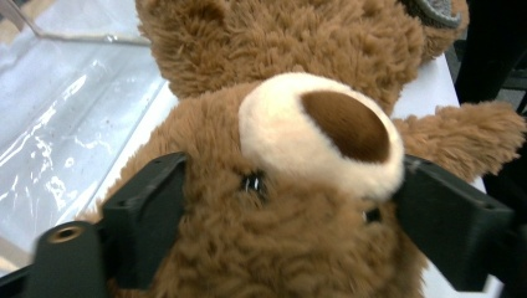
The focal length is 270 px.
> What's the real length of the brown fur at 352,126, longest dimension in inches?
~1.3 inches
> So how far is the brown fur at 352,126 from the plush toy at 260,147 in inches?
~1.3 inches
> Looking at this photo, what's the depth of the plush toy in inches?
~3.5 inches
